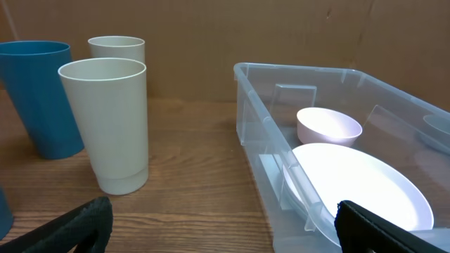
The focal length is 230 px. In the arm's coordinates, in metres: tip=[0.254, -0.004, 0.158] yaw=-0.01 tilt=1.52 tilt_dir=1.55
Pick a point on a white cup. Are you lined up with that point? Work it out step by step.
White cup: at (103, 81)
Going straight down, the gripper lands: below the picture
Offset right in the picture ≈ -0.119 m
Offset up in the picture ≈ 0.149 m
Picture right, in the arm's axes = (cos(yaw), sin(yaw)) = (cos(-0.01), sin(-0.01)) = (1.000, -0.010)
Picture up, in the arm's axes = (-sin(yaw), cos(yaw)) = (0.010, 1.000)
Move = offset right × picture right + offset up × picture up = -0.119 × (1.000, -0.010) + 0.149 × (0.010, 1.000) = (-0.118, 0.150) m
Target = tip + move = (0.254, -0.004) + (-0.118, 0.150) = (0.136, 0.146) m
Length of the move = √((-0.118)² + 0.150²) = 0.191 m
Lined up (within 0.02 m)? 0.191 ≥ 0.02, so no
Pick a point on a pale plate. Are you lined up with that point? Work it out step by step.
Pale plate: at (349, 176)
Going straight down, the gripper lands: below the picture
Offset right in the picture ≈ 0.205 m
Offset up in the picture ≈ 0.202 m
Picture right, in the arm's axes = (cos(yaw), sin(yaw)) = (cos(-0.01), sin(-0.01)) = (1.000, -0.010)
Picture up, in the arm's axes = (-sin(yaw), cos(yaw)) = (0.010, 1.000)
Move = offset right × picture right + offset up × picture up = 0.205 × (1.000, -0.010) + 0.202 × (0.010, 1.000) = (0.207, 0.200) m
Target = tip + move = (0.254, -0.004) + (0.207, 0.200) = (0.461, 0.196) m
Length of the move = √(0.207² + 0.200²) = 0.288 m
Lined up (within 0.02 m)? 0.288 ≥ 0.02, so no
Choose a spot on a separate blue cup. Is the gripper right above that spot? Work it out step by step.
Separate blue cup: at (31, 59)
Going straight down, the gripper lands: below the picture
Offset right in the picture ≈ -0.238 m
Offset up in the picture ≈ 0.216 m
Picture right, in the arm's axes = (cos(yaw), sin(yaw)) = (cos(-0.01), sin(-0.01)) = (1.000, -0.010)
Picture up, in the arm's axes = (-sin(yaw), cos(yaw)) = (0.010, 1.000)
Move = offset right × picture right + offset up × picture up = -0.238 × (1.000, -0.010) + 0.216 × (0.010, 1.000) = (-0.236, 0.218) m
Target = tip + move = (0.254, -0.004) + (-0.236, 0.218) = (0.018, 0.214) m
Length of the move = √((-0.236)² + 0.218²) = 0.321 m
Lined up (within 0.02 m)? 0.321 ≥ 0.02, so no
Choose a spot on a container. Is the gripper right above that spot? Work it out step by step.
Container: at (280, 88)
Going straight down, the gripper lands: below the picture
Offset right in the picture ≈ 0.119 m
Offset up in the picture ≈ 0.381 m
Picture right, in the arm's axes = (cos(yaw), sin(yaw)) = (cos(-0.01), sin(-0.01)) = (1.000, -0.010)
Picture up, in the arm's axes = (-sin(yaw), cos(yaw)) = (0.010, 1.000)
Move = offset right × picture right + offset up × picture up = 0.119 × (1.000, -0.010) + 0.381 × (0.010, 1.000) = (0.123, 0.380) m
Target = tip + move = (0.254, -0.004) + (0.123, 0.380) = (0.377, 0.376) m
Length of the move = √(0.123² + 0.380²) = 0.399 m
Lined up (within 0.02 m)? 0.399 ≥ 0.02, so no
